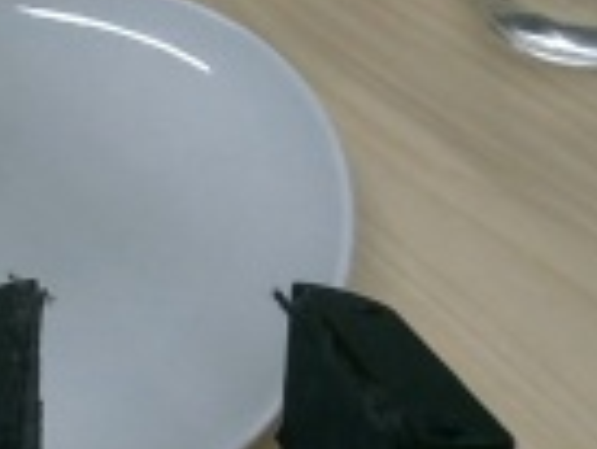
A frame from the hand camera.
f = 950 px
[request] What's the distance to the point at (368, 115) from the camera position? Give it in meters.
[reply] The camera is 0.306 m from the point at (368, 115).
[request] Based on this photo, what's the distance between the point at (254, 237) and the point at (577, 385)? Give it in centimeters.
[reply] About 8.8 cm, straight-line.
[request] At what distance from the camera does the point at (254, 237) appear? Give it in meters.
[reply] 0.263 m from the camera.
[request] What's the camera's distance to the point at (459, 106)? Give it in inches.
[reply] 12.1 in, roughly.
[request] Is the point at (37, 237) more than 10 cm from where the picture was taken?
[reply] Yes.
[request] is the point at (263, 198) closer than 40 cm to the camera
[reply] Yes.
